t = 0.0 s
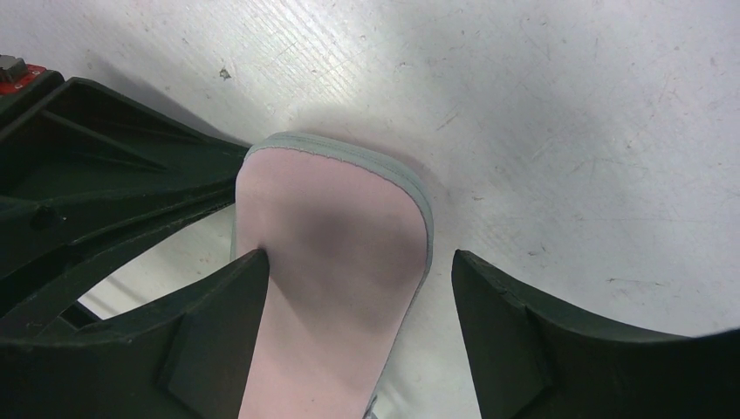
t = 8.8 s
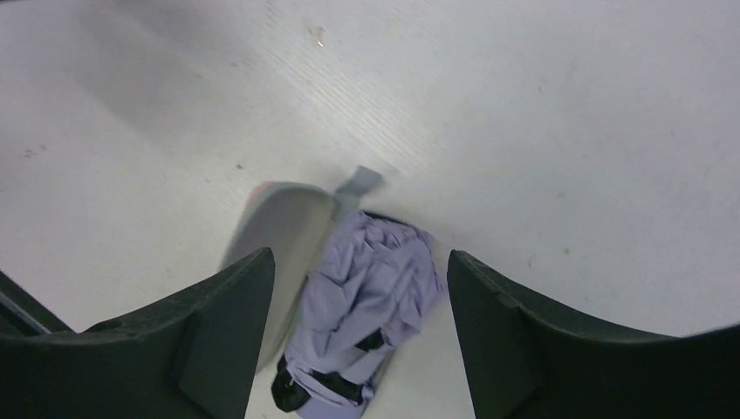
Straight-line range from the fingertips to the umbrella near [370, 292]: 12 cm.
